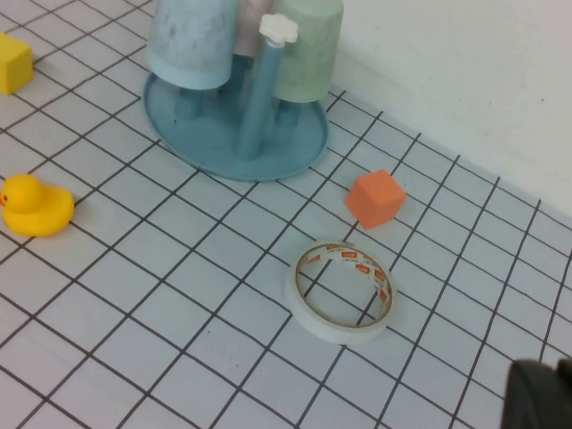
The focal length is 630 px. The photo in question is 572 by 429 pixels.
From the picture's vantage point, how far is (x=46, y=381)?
0.42 m

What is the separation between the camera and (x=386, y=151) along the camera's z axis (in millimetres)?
671

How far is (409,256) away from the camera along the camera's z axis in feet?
1.91

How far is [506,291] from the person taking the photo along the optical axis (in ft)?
1.93

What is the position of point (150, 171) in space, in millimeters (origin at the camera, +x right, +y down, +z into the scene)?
(-120, -38, 560)

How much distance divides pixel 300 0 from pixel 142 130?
0.19 metres

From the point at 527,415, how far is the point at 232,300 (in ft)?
1.34

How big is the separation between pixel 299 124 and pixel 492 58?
20.1 cm

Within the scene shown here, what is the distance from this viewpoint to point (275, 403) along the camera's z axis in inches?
17.69

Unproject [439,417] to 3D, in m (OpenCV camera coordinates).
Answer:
(0.117, 0.155, 0.480)

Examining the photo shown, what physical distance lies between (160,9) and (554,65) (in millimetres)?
366

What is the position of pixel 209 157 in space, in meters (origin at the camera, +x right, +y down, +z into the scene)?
(-0.071, -0.053, 0.586)

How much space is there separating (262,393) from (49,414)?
0.14 meters

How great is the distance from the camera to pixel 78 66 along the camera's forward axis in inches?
24.51

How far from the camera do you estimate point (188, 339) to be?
462 mm

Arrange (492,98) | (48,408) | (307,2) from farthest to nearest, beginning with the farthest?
(492,98) → (307,2) → (48,408)

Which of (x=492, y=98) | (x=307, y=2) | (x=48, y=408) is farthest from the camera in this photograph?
(x=492, y=98)

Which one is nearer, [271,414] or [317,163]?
[271,414]

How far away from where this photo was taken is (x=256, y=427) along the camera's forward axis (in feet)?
1.42

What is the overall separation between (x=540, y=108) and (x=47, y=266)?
1.585 feet

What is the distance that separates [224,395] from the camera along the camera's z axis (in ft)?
1.45

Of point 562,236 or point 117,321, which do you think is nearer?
point 117,321

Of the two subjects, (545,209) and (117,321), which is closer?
(117,321)
